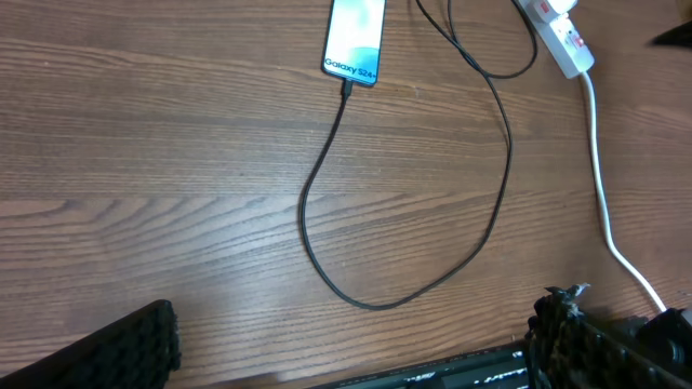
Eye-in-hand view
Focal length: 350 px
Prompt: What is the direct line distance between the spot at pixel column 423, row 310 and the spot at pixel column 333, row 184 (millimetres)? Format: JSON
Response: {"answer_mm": 188}

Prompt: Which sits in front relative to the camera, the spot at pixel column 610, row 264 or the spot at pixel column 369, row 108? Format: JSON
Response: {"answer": "spot at pixel column 369, row 108"}

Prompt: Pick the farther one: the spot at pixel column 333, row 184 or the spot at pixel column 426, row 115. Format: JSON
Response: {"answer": "spot at pixel column 426, row 115"}

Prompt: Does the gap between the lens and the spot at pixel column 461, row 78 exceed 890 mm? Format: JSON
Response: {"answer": false}

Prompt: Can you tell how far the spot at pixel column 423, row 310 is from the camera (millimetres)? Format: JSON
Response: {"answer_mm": 426}

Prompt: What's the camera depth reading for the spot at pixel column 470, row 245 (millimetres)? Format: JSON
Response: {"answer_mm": 470}

